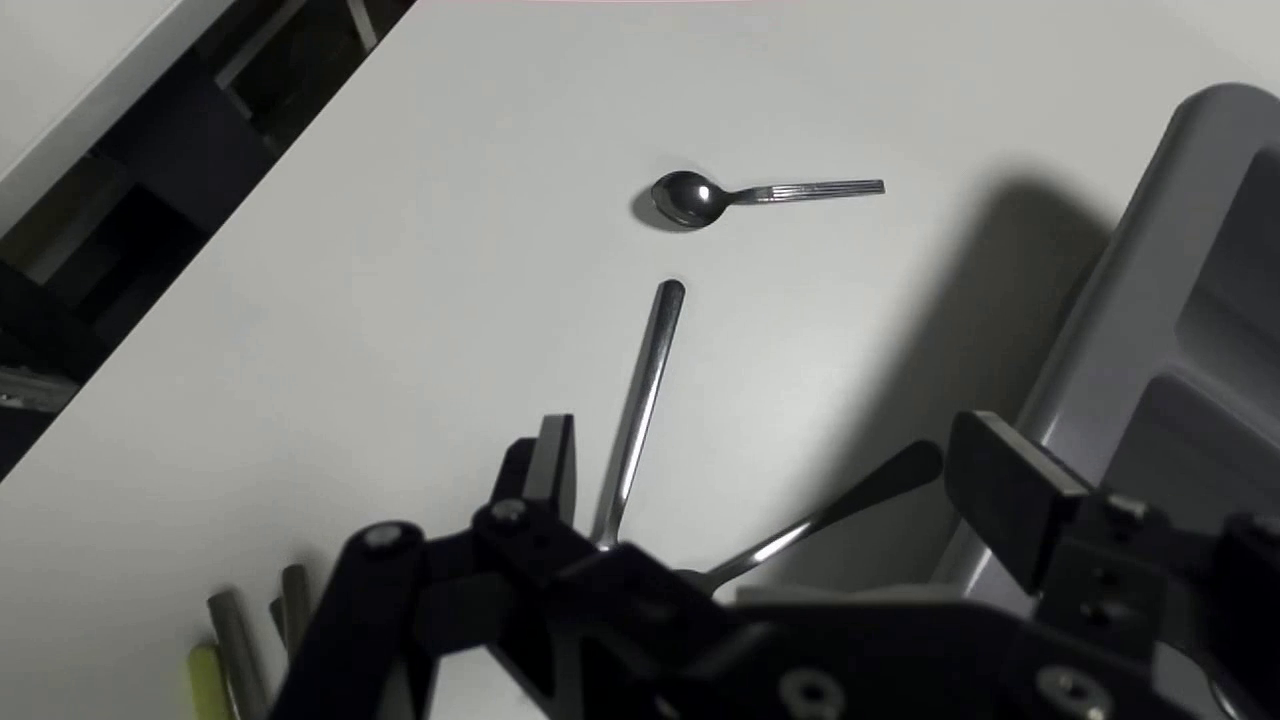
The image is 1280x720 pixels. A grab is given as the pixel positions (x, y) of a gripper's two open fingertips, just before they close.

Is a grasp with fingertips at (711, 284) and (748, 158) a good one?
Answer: No

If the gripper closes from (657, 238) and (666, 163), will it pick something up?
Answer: Yes

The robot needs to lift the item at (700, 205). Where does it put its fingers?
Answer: [[685, 248], [694, 162]]

